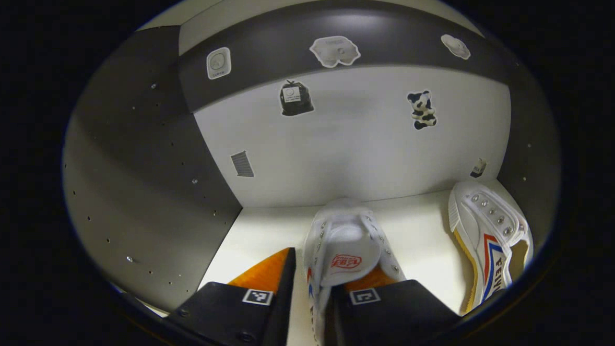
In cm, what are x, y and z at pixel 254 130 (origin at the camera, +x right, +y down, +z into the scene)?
(-6.3, -5.7, 18.4)

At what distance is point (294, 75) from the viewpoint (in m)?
0.14

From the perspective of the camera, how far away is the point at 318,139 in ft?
0.60

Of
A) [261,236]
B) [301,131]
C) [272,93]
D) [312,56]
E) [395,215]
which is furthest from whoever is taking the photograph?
[261,236]

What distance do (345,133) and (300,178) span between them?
0.09 m

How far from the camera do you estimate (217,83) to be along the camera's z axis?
0.15 metres

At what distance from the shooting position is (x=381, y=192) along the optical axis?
216 mm

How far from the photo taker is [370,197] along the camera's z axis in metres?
0.22

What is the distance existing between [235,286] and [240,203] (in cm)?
22.1

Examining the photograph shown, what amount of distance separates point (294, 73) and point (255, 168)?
145mm

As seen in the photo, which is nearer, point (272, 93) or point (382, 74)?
point (382, 74)

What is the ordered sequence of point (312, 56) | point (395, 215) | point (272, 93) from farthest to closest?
1. point (395, 215)
2. point (272, 93)
3. point (312, 56)

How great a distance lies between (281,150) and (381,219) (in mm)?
168

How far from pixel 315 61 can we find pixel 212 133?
6.44 inches

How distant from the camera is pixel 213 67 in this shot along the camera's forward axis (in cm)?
13.7

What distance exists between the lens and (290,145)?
0.19 meters

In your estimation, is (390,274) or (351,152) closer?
(390,274)

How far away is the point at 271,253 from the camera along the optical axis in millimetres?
194

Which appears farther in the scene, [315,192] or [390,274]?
[315,192]

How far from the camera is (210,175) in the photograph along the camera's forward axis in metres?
0.22

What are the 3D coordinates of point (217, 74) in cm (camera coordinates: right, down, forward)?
(-10.7, -13.2, 14.3)

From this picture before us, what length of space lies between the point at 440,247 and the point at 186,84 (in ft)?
1.31

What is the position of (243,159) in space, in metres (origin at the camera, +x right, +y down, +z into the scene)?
(-0.087, -0.021, 0.213)
